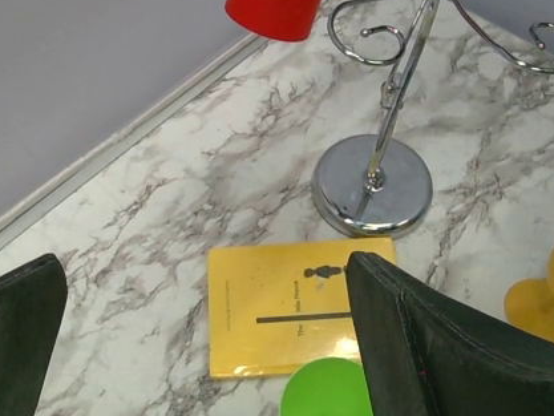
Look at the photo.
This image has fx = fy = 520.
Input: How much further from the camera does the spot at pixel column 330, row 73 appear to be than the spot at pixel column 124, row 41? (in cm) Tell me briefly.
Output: The spot at pixel column 330, row 73 sits 13.1cm further back.
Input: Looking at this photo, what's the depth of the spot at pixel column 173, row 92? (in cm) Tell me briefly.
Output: I'd estimate 74.6cm.
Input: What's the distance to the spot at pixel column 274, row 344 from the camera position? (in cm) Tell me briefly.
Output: The depth is 56.1cm.
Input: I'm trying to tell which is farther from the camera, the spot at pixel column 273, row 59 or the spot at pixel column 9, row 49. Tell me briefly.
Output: The spot at pixel column 273, row 59 is the more distant one.
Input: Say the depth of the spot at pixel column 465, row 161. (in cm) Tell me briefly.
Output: It's 68.8cm away.
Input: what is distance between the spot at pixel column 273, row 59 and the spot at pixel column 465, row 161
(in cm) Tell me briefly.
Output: Roughly 30.8cm.
